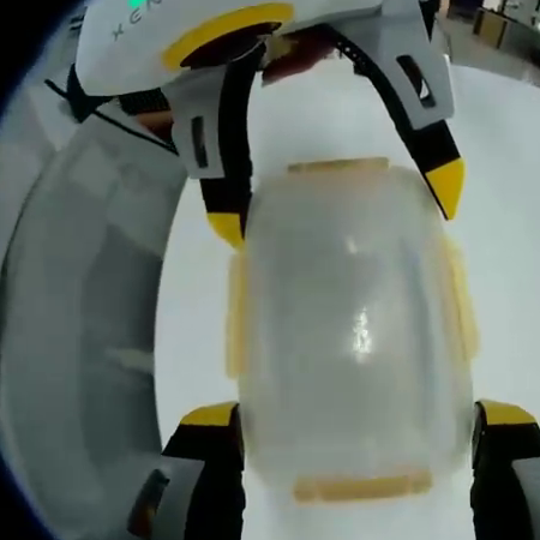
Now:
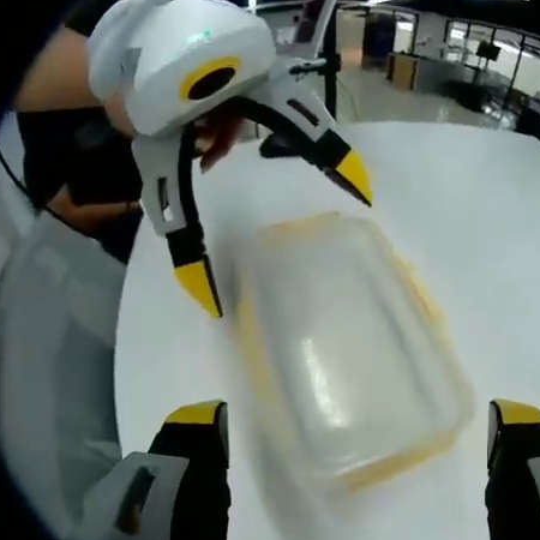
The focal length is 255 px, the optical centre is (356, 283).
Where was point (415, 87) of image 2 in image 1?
[502, 46]
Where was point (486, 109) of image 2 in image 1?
out of view
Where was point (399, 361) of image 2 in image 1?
[486, 310]
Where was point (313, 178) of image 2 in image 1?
hidden
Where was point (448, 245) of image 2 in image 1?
out of view
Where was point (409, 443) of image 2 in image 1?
[477, 399]
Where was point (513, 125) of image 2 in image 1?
out of view
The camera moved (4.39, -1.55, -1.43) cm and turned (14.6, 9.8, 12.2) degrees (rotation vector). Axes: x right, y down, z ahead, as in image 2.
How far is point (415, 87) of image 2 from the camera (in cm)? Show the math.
Same point in image 1: (502, 46)
Lens distortion: too large to triangulate
Depth: about 349.0 cm
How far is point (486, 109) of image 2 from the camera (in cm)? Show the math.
Same point in image 1: out of view, so can't triangulate
Depth: about 338.2 cm
